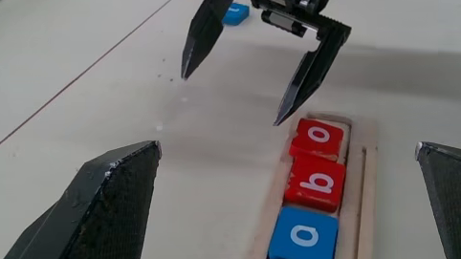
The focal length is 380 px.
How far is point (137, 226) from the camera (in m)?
0.083
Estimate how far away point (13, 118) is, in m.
0.269
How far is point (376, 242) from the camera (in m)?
0.195
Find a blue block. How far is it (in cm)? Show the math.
Pixel: (304, 238)
Opposite edges: (273, 232), (334, 246)
Size in pixels = sqrt((334 - 273)^2 + (246 - 232)^2) = 63 px
Real size: about 3.1 cm
Distance from the camera = focal length * real size / size in pixels = 380 * 3.1 / 63 = 18.7 cm
